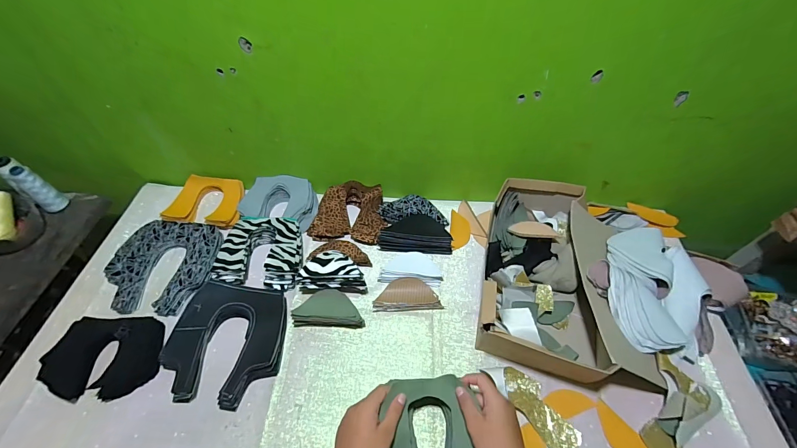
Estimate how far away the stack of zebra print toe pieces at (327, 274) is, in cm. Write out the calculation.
Endpoints: (296, 281), (366, 282)
True span ≈ 12.9 cm
Span in pixels = √((366 - 296)² + (282 - 281)²) = 70 px
Focal length ≈ 340 px
Depth = focal length × true span / span in pixels = 340 × 12.9 / 70 = 62.7 cm
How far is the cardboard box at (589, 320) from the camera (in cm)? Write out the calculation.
Endpoints: (573, 184), (574, 382)
True span ≈ 36.2 cm
Span in pixels = √((574 - 573)² + (382 - 184)²) = 198 px
Depth = focal length × true span / span in pixels = 340 × 36.2 / 198 = 62.2 cm
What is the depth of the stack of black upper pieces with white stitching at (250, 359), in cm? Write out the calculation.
Endpoints: (222, 283), (222, 410)
True span ≈ 21.3 cm
Span in pixels = 410 - 283 = 127 px
Depth = focal length × true span / span in pixels = 340 × 21.3 / 127 = 57.0 cm
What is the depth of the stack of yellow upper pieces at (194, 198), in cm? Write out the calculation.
Endpoints: (166, 208), (238, 218)
True span ≈ 16.5 cm
Span in pixels = √((238 - 166)² + (218 - 208)²) = 73 px
Depth = focal length × true span / span in pixels = 340 × 16.5 / 73 = 76.8 cm
